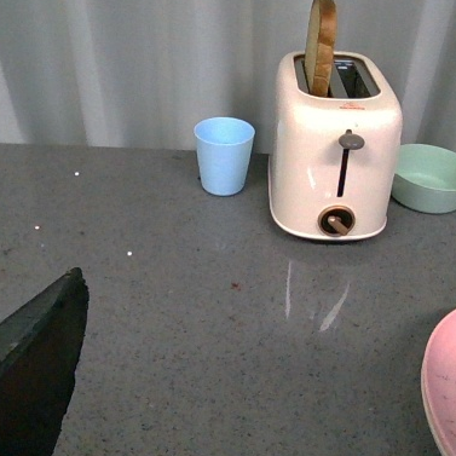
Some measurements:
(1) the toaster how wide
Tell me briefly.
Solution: Looks like 0.131 m.
